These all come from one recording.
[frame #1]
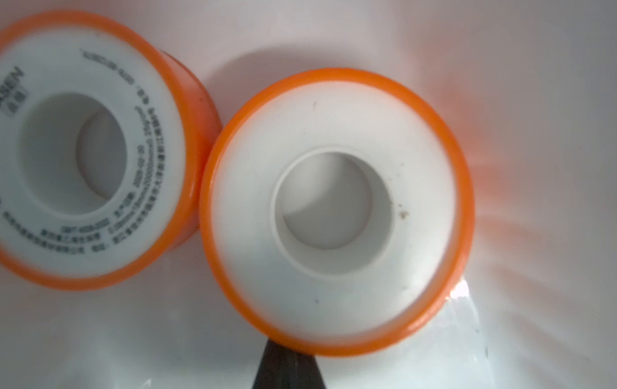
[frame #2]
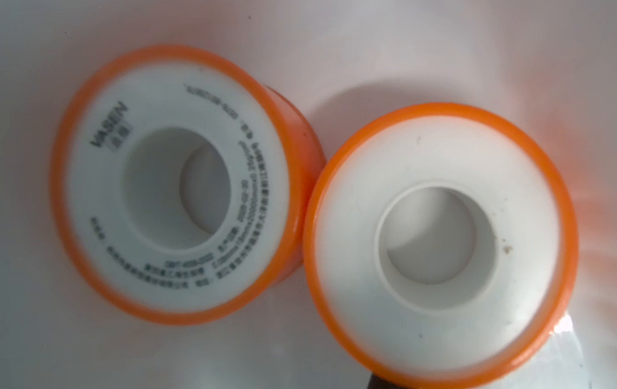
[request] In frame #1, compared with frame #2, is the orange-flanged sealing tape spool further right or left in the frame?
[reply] left
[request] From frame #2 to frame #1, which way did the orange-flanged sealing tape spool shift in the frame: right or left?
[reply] left
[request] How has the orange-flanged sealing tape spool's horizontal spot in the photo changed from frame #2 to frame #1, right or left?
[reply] left
